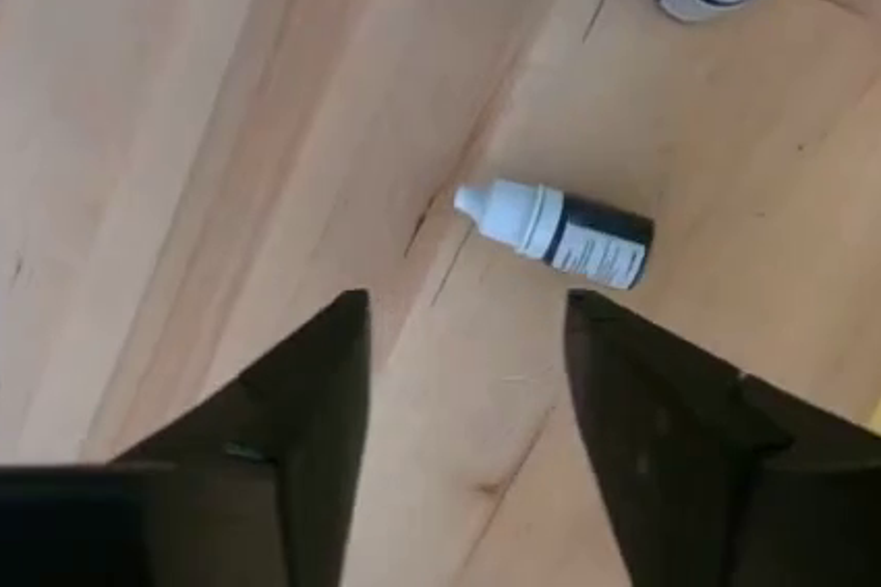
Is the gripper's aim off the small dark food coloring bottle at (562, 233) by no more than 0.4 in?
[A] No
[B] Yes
A
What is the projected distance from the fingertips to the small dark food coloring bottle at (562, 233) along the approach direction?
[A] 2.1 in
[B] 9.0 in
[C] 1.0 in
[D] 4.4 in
A
